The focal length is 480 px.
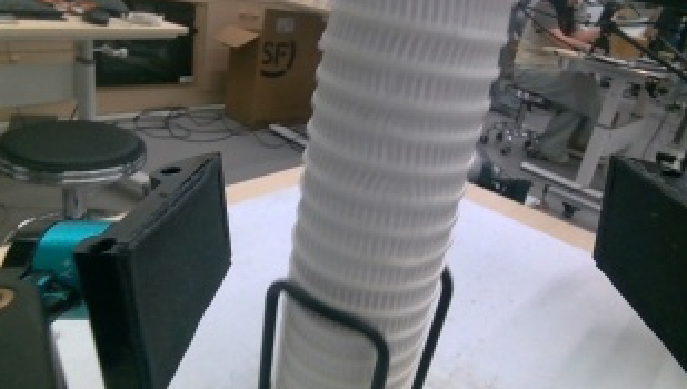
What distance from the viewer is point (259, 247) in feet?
1.617

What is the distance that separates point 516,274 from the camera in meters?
0.526

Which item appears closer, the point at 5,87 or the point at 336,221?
the point at 336,221

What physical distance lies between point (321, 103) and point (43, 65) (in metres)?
1.906

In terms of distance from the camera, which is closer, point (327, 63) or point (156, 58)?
point (327, 63)

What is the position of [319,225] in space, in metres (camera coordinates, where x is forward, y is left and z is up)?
(0.214, 0.010, -0.013)

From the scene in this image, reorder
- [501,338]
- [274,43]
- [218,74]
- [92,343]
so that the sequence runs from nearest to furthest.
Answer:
[92,343], [501,338], [274,43], [218,74]

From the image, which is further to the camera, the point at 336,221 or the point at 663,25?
the point at 663,25

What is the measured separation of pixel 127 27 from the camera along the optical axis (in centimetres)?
147.1

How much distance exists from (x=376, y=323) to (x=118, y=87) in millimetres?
2719

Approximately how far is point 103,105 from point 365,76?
2.712m

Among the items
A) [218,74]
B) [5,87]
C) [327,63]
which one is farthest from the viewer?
[218,74]

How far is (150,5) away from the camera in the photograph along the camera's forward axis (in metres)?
2.517

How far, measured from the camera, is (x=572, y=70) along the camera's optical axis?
278.3cm

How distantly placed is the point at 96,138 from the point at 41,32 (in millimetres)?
323

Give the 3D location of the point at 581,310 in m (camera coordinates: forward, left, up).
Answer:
(0.479, -0.241, -0.117)

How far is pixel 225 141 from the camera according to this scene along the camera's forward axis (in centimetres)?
254.4

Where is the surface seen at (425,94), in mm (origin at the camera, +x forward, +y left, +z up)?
(178, -31, 37)

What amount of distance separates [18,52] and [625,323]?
1.985 meters

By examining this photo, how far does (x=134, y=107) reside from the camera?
268.1 cm

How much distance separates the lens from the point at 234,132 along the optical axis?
2687mm

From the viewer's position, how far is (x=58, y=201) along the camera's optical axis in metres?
1.745

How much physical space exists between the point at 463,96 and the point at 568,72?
10.366 ft
